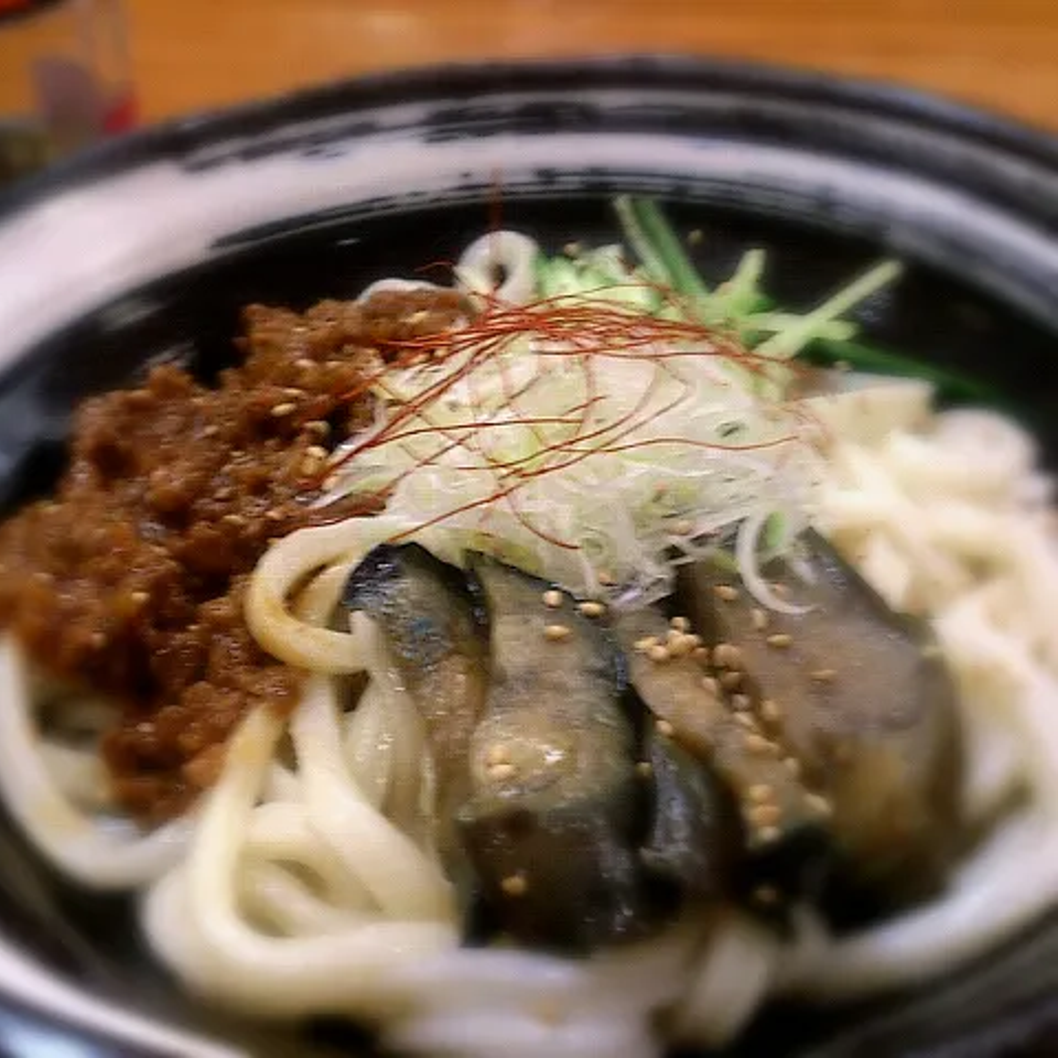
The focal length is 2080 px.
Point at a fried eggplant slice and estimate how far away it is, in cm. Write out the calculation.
Position in the image: (556, 772)
Edges: (525, 574), (578, 948)
Span in pixels = √((578 - 525)² + (948 - 574)²) = 378 px
Physical span ≈ 5.2 cm
Depth = focal length · physical span / span in pixels = 2080 · 5.2 / 378 = 28.6 cm
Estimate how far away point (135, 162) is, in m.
0.409
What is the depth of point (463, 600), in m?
0.297
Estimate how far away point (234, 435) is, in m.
0.310
